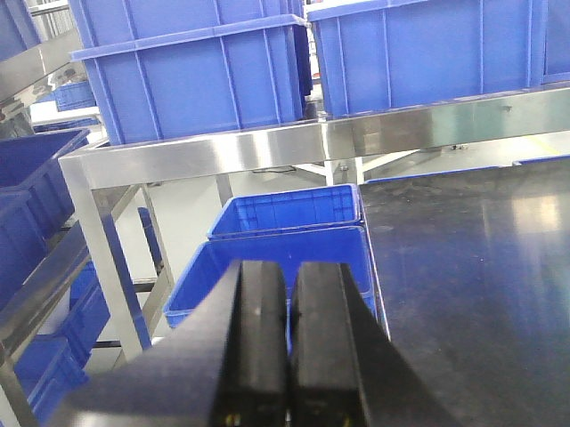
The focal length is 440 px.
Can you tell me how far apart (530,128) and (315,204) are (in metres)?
0.851

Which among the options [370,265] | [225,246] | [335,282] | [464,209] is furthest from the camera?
[225,246]

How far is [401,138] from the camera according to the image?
62.8 centimetres

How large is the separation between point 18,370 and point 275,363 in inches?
49.25

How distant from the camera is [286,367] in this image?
3.37 inches

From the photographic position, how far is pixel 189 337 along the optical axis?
8.1 centimetres

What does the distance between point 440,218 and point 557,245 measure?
122mm

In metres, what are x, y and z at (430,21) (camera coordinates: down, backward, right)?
(-0.246, -0.631, 0.220)

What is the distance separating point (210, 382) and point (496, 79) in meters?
0.702

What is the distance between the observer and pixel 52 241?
1124 mm

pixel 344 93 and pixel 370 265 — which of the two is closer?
pixel 370 265

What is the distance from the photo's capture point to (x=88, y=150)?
701mm

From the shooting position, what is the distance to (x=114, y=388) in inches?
2.49

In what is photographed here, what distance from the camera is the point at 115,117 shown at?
0.708 m

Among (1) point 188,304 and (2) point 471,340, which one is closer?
(2) point 471,340

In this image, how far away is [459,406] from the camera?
27.6 cm

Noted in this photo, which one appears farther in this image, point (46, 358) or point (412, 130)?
point (46, 358)

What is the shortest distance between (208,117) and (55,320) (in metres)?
0.853

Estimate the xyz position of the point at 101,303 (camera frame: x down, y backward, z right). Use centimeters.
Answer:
(32.5, -131.3, -51.8)

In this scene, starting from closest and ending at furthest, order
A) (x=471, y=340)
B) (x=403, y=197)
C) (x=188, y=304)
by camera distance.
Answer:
(x=471, y=340)
(x=403, y=197)
(x=188, y=304)

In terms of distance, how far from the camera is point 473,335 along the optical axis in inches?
12.87

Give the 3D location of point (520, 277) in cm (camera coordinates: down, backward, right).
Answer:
(7.2, -38.6, 21.3)

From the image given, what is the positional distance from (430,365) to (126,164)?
52.8 centimetres
